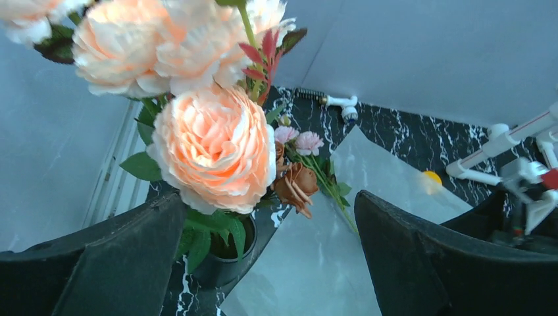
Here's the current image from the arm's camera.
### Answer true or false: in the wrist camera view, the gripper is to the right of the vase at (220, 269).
True

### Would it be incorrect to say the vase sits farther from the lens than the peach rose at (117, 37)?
No

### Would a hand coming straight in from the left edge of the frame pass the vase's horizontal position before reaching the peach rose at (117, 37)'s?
No

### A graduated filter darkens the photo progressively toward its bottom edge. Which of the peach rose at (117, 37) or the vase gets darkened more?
The vase

